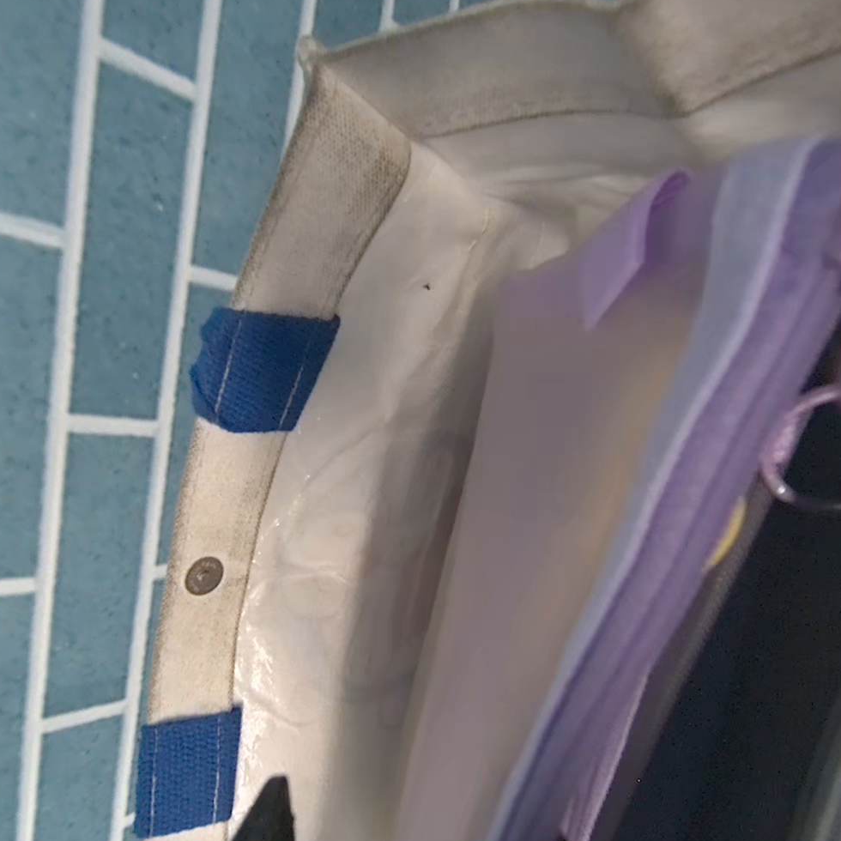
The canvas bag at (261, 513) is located 4.7 in from the end effector's fingertips.
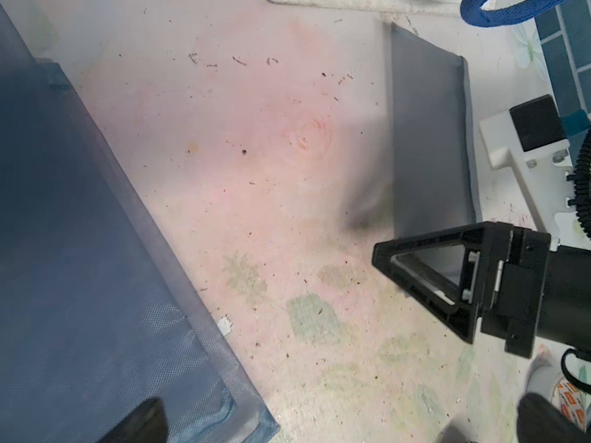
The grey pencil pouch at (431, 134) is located 11.5 in from the end effector's fingertips.
